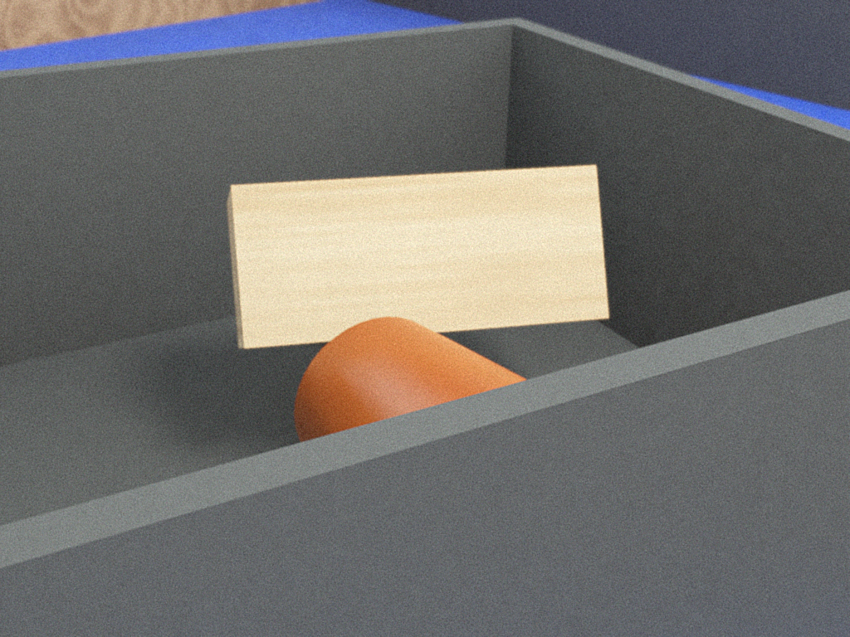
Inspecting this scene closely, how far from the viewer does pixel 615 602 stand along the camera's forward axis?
0.254 m

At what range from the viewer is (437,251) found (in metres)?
0.377

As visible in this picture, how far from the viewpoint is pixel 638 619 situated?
26.1 cm

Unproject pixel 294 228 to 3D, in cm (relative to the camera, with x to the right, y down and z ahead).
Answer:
(-4.2, -2.9, 36.8)

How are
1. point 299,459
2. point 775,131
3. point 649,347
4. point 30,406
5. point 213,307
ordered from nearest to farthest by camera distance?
point 299,459
point 649,347
point 775,131
point 30,406
point 213,307

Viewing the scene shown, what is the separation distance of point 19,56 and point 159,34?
13.3 centimetres

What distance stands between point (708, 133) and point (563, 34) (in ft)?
0.351

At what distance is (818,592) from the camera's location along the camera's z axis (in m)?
0.296

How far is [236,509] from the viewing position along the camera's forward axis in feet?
0.624

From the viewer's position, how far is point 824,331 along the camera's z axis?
0.831ft

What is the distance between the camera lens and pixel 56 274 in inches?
18.26

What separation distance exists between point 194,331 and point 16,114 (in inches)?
4.70

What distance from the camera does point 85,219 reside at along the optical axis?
46.1 cm

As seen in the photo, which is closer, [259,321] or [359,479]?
[359,479]

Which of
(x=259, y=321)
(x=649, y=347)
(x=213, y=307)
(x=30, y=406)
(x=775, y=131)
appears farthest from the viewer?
(x=213, y=307)

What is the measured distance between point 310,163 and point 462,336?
0.330 feet

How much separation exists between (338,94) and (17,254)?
14.9cm

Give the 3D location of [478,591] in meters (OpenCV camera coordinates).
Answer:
(0.011, 0.054, 0.229)

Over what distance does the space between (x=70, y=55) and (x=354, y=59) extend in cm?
53.4

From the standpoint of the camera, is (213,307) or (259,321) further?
(213,307)

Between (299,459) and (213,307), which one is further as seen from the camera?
(213,307)

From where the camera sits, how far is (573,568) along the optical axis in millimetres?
241

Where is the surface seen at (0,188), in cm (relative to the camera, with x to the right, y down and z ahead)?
(-16.2, -5.0, 43.9)
